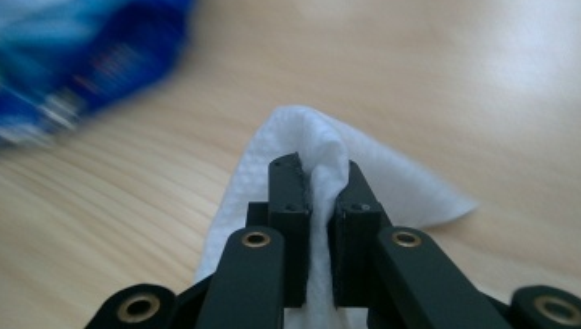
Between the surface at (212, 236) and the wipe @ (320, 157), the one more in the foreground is the wipe @ (320, 157).
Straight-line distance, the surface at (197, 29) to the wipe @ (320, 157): 6.5 inches.
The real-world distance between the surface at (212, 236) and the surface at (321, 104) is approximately 3.3 inches.
